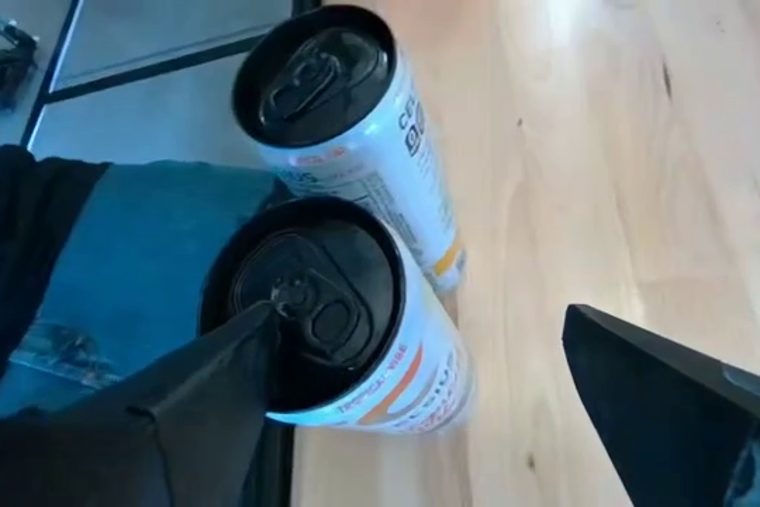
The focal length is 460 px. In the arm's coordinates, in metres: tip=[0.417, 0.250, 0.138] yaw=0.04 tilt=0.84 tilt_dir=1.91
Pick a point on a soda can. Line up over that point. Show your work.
Soda can: pixel (328, 111)
Spot straight below the gripper: (431, 332)
Offset right in the image ≈ -0.022 m
Offset up in the image ≈ 0.058 m
Image right, in the arm's axes = (cos(yaw), sin(yaw)) = (cos(0.04), sin(0.04)) = (0.999, 0.040)
Image up, in the arm's axes = (-sin(yaw), cos(yaw)) = (-0.040, 0.999)
Move = offset right × image right + offset up × image up = -0.022 × (0.999, 0.040) + 0.058 × (-0.040, 0.999) = (-0.024, 0.057) m
Goal = tip + move = (0.417, 0.250) + (-0.024, 0.057) = (0.393, 0.307) m
Distance to move = √((-0.024)² + 0.057²) = 0.062 m
Already lined up (within 0.02 m)? 0.062 ≥ 0.02, so no
